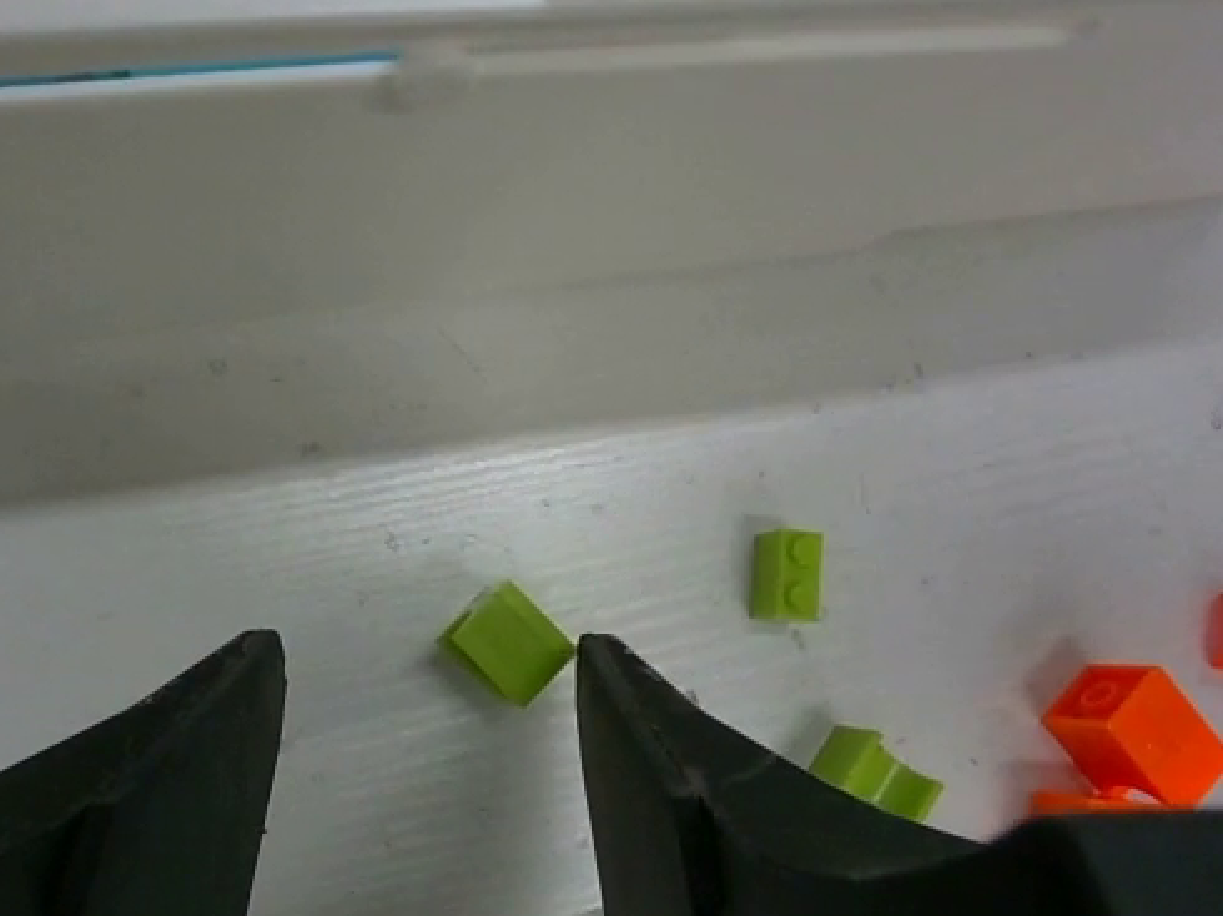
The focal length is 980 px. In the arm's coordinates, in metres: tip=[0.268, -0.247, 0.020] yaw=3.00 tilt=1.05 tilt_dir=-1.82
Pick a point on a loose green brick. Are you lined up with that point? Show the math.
Loose green brick: pixel (510, 642)
Going straight down, the gripper lands at: (432, 657)
Error right in the picture ≈ 0.011 m
Error up in the picture ≈ 0.002 m
Picture right, in the arm's axes = (cos(yaw), sin(yaw)) = (cos(3.00), sin(3.00)) = (-0.990, 0.141)
Picture up, in the arm's axes = (-sin(yaw), cos(yaw)) = (-0.141, -0.990)
Move = error right * picture right + error up * picture up = 0.011 * (-0.990, 0.141) + 0.002 * (-0.141, -0.990) = (-0.011, 0.000) m
Goal = tip + move = (0.268, -0.247) + (-0.011, 0.000) = (0.257, -0.247) m
Length of the move = sqrt((-0.011)^2 + 0.000^2) = 0.011 m
Lined up (within 0.02 m)? 0.011 < 0.02, so yes
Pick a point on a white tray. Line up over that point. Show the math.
White tray: pixel (428, 160)
Going straight down, the gripper lands at: (432, 657)
Error right in the picture ≈ -0.009 m
Error up in the picture ≈ 0.053 m
Picture right, in the arm's axes = (cos(yaw), sin(yaw)) = (cos(3.00), sin(3.00)) = (-0.990, 0.141)
Picture up, in the arm's axes = (-sin(yaw), cos(yaw)) = (-0.141, -0.990)
Move = error right * picture right + error up * picture up = -0.009 * (-0.990, 0.141) + 0.053 * (-0.141, -0.990) = (0.001, -0.054) m
Goal = tip + move = (0.268, -0.247) + (0.001, -0.054) = (0.269, -0.301) m
Length of the move = sqrt(0.001^2 + (-0.054)^2) = 0.054 m
Lined up already (within 0.02 m)? 0.054 >= 0.02, so no
